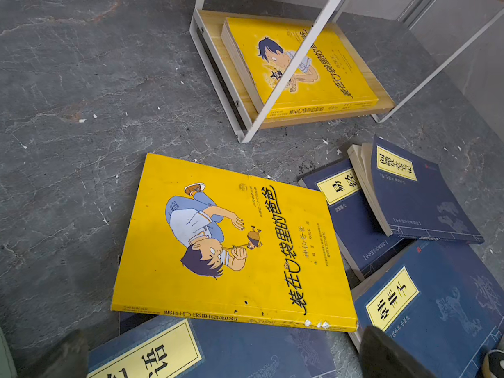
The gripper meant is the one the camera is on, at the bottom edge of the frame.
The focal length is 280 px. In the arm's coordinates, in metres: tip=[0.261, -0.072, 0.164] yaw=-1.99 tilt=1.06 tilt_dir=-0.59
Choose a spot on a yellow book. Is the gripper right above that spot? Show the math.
Yellow book: at (232, 253)
Going straight down, the gripper lands at: (171, 365)
Error right in the image ≈ 0.046 m
Error up in the image ≈ 0.083 m
Image right, in the arm's axes = (cos(yaw), sin(yaw)) = (cos(-1.99), sin(-1.99)) = (-0.407, -0.913)
Image up, in the arm's axes = (-sin(yaw), cos(yaw)) = (0.913, -0.407)
Move = error right × image right + error up × image up = 0.046 × (-0.407, -0.913) + 0.083 × (0.913, -0.407) = (0.057, -0.076) m
New position = tip + move = (0.261, -0.072) + (0.057, -0.076) = (0.318, -0.148) m
Distance to move = √(0.057² + (-0.076)²) = 0.095 m
Lined up (within 0.02 m)? 0.095 ≥ 0.02, so no
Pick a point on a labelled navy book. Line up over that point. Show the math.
Labelled navy book: at (418, 210)
Going straight down, the gripper lands at: (171, 365)
Error right in the image ≈ 0.310 m
Error up in the image ≈ 0.166 m
Image right, in the arm's axes = (cos(yaw), sin(yaw)) = (cos(-1.99), sin(-1.99)) = (-0.407, -0.913)
Image up, in the arm's axes = (-sin(yaw), cos(yaw)) = (0.913, -0.407)
Move = error right × image right + error up × image up = 0.310 × (-0.407, -0.913) + 0.166 × (0.913, -0.407) = (0.025, -0.351) m
New position = tip + move = (0.261, -0.072) + (0.025, -0.351) = (0.286, -0.423) m
Distance to move = √(0.025² + (-0.351)²) = 0.352 m
Lined up to begin with (within 0.02 m)? 0.352 ≥ 0.02, so no
